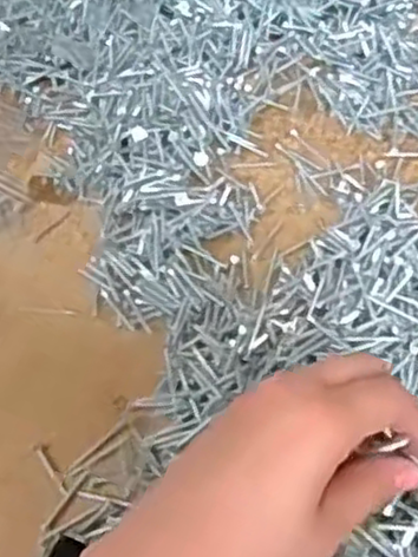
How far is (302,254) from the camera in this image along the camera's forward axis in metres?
0.49

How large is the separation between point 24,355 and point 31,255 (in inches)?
3.11

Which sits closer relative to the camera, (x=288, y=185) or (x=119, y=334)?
(x=119, y=334)

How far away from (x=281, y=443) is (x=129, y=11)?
42.2cm

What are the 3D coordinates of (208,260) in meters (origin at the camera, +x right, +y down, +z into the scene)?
(0.000, -0.011, 0.496)

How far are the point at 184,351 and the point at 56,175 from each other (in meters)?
0.19

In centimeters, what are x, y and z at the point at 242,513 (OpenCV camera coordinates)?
(1.2, 8.0, 28.9)

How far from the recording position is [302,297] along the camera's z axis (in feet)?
1.51

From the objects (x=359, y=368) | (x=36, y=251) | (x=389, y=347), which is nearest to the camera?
(x=359, y=368)

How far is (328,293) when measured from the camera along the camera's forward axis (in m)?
0.45

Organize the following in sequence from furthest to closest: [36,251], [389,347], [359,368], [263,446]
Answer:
[36,251] > [389,347] > [359,368] > [263,446]

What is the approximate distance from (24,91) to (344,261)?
1.017ft

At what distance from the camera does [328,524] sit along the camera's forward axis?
12.15 inches

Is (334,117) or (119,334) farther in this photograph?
(334,117)

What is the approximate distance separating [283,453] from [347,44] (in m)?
0.38

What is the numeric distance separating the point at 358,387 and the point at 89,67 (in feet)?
1.27

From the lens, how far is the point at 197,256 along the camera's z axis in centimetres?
49.8

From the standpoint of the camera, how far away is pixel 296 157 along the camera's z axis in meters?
0.54

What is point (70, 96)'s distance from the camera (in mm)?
599

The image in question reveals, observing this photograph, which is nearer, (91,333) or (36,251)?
(91,333)

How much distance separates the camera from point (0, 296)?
1.677 ft

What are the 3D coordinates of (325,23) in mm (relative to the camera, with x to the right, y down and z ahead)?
(91, -200, 620)

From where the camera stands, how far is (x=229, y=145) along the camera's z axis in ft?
1.81
